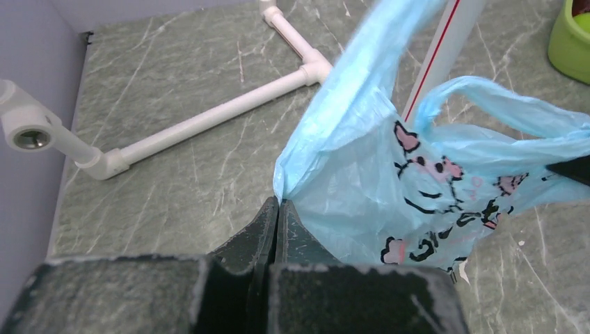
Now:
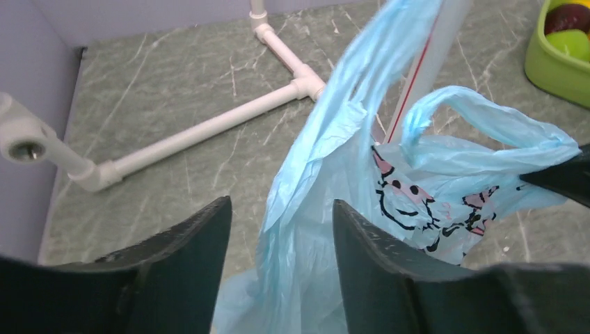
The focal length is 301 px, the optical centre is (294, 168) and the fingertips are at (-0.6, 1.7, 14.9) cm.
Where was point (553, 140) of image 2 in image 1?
[584, 130]
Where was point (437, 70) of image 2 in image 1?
[457, 53]
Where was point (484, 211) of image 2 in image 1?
[502, 203]
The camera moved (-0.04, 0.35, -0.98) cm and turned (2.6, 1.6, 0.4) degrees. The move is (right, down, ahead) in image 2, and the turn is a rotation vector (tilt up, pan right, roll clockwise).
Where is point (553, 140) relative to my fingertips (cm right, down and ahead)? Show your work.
Match in image 1: (584, 130)
Lens distortion: small, but there's too little parallax to triangulate reliably
Depth ~ 20.2 cm
Right of the camera ~ 17.7 cm
Down from the camera ~ -2.0 cm
Offset = (right, down, depth) - fingertips = (17.7, -2.0, 20.2) - (-0.6, 1.7, 14.9) = (18.3, -3.7, 5.3) cm
Between the fingers? no
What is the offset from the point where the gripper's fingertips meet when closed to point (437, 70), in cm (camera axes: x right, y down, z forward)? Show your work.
Match in image 1: (457, 53)
Lens distortion: small
Without the rotation = (457, 53) rotated by (-2.6, -1.6, -0.4) degrees = (443, 69)
Parallax in x = 443 - 437 = 6 px, too small to triangulate
Depth ~ 27.2 cm
Right of the camera ~ 13.1 cm
Down from the camera ~ -9.0 cm
Offset = (right, down, depth) - fingertips = (13.1, -9.0, 27.2) - (-0.6, 1.7, 14.9) = (13.7, -10.7, 12.3) cm
Between the fingers? no
